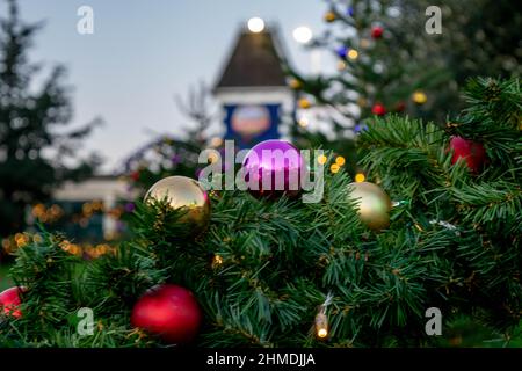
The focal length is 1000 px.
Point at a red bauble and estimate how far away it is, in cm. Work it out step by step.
Location: (168, 313)
Opposite edges: (135, 305), (200, 322)
Size in pixels = √((200 - 135)² + (322 - 305)²) = 67 px
Physical size ≈ 7.6 cm
Distance = focal length · physical size / size in pixels = 1000 · 7.6 / 67 = 113.4 cm
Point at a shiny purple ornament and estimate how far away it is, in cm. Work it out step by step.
Location: (274, 169)
Opposite edges: (243, 166), (305, 171)
Size in pixels = √((305 - 243)² + (171 - 166)²) = 62 px
Physical size ≈ 7.5 cm
Distance = focal length · physical size / size in pixels = 1000 · 7.5 / 62 = 121.0 cm
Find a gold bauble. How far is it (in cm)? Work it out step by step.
Location: (183, 199)
Opposite edges: (159, 181), (209, 219)
Size in pixels = √((209 - 159)² + (219 - 181)²) = 63 px
Physical size ≈ 7.3 cm
Distance = focal length · physical size / size in pixels = 1000 · 7.3 / 63 = 115.9 cm
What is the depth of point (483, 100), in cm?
120.2
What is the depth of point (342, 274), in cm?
114.2
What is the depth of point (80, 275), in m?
1.146
